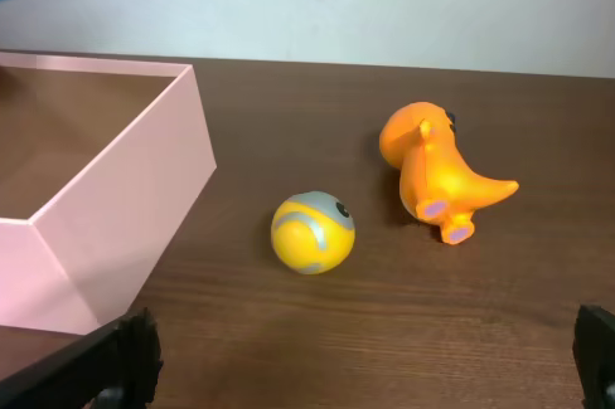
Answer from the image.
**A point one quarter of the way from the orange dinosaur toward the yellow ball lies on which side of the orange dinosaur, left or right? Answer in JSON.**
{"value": "left"}

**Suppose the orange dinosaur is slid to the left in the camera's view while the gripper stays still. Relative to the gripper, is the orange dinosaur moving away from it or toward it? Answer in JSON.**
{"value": "toward it"}

